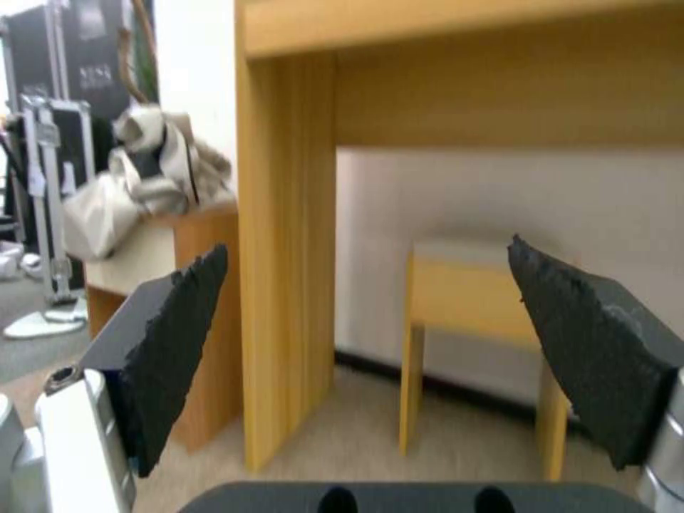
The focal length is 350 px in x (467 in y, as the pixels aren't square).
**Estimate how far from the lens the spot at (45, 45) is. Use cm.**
229.5 cm

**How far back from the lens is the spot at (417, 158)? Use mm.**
1014 mm

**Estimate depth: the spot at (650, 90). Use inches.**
26.9 in

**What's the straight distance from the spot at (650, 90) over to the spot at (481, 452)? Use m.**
0.686 m

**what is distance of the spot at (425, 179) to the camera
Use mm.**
1009 mm

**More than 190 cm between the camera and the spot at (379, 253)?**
no

